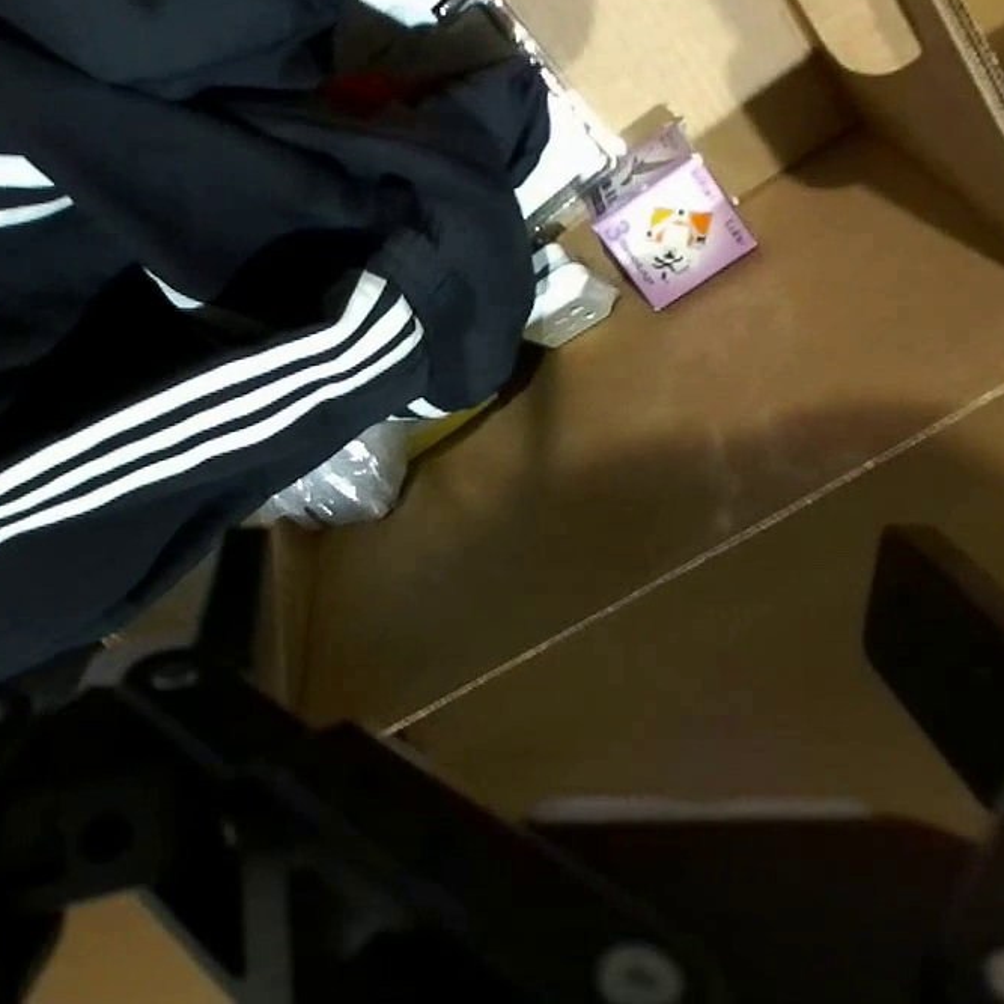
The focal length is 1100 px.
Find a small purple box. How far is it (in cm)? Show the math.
Location: (672, 231)
Edge pixels: (625, 159), (706, 280)
Span in pixels = sqrt((706 - 625)**2 + (280 - 159)**2) = 146 px
Actual span ~ 7.7 cm
Distance from the camera = focal length * actual span / span in pixels = 1100 * 7.7 / 146 = 58.0 cm
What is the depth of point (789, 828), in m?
0.096
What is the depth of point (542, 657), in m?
0.470
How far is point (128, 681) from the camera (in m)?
0.115
